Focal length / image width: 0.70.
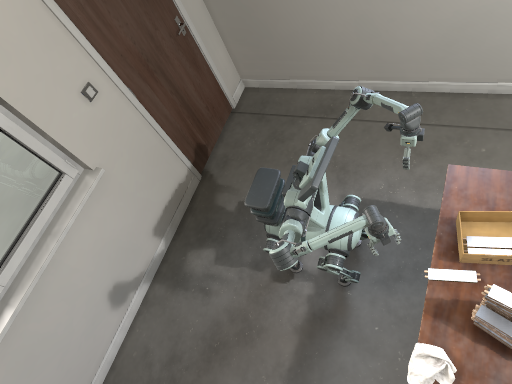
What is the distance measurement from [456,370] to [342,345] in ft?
3.129

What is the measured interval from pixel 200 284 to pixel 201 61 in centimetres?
182.7

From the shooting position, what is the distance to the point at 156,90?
2.635 m

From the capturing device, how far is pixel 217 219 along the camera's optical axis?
9.764 ft

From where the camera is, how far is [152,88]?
2598 millimetres

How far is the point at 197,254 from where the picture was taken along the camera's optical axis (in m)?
2.870

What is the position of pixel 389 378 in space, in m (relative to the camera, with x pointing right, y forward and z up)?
(0.755, 2.037, -1.054)

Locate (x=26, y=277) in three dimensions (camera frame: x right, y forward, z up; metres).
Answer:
(-1.270, 1.994, -0.473)

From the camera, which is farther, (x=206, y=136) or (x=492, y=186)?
(x=206, y=136)

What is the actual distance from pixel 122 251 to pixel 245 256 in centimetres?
89.0

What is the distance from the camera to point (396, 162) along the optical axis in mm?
2698

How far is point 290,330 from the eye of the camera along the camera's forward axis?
7.692ft

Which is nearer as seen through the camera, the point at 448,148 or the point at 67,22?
the point at 67,22

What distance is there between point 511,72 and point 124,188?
2.831 meters

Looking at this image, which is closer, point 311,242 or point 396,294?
point 311,242

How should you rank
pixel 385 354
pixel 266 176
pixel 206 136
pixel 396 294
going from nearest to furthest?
pixel 266 176
pixel 385 354
pixel 396 294
pixel 206 136

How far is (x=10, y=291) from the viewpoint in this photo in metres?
1.981

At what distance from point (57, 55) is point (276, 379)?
2263 millimetres

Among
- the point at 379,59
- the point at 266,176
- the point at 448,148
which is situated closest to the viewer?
the point at 266,176

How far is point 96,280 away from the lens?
241.7cm

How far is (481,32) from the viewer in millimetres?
2361

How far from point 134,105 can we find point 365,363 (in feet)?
7.208

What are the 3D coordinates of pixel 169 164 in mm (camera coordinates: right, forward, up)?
(-691, 2880, 220)
